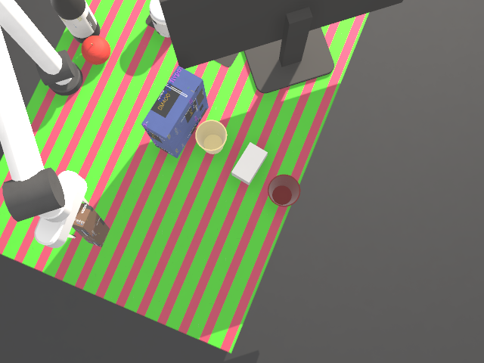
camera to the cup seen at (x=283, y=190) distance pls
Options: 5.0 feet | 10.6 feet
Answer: 5.0 feet
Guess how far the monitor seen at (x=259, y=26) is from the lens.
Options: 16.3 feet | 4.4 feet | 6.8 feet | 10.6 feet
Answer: 4.4 feet
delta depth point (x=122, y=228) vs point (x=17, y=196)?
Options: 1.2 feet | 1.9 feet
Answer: 1.9 feet
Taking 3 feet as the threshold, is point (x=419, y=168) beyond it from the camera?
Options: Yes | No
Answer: Yes
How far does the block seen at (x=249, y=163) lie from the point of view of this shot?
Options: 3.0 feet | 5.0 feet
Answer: 5.0 feet
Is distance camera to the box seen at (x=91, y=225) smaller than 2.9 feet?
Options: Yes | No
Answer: No
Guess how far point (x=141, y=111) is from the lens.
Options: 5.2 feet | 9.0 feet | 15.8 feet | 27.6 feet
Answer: 5.2 feet
